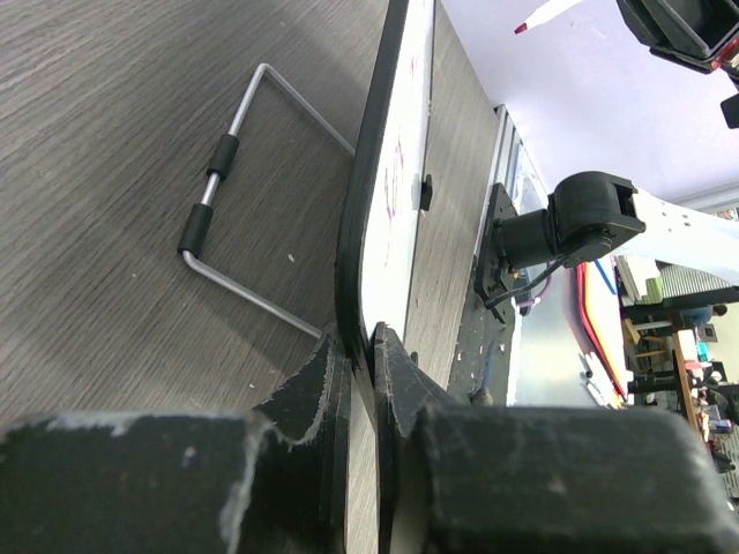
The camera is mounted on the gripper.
(1) Is the spot at pixel (21, 407) or is the spot at pixel (567, 345) the farther one from the camera?
Solution: The spot at pixel (567, 345)
(2) The spot at pixel (512, 323) vs the spot at pixel (1, 144): is the first one nearer the camera? Write 1 for yes and 0 for no.
Solution: 0
(3) Identify whichever of the spot at pixel (252, 246) and the spot at pixel (113, 298) lies farther from the camera.
Solution: The spot at pixel (252, 246)
(4) Report the depth value at the spot at pixel (72, 54). Use meters.
Solution: 0.193 meters
(5) How far is the spot at pixel (252, 246) to the spot at pixel (512, 323) in meters?
Solution: 0.373 meters
